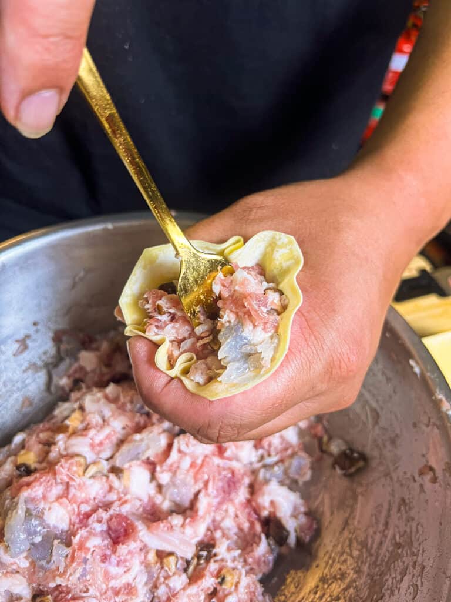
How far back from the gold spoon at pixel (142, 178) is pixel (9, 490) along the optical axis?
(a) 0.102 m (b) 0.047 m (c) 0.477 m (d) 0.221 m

b

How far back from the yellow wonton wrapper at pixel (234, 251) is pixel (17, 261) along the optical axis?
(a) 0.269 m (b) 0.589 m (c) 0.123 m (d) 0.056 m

d

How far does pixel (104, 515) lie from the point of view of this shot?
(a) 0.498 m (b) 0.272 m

b

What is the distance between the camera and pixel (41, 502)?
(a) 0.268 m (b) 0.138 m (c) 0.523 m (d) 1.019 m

a

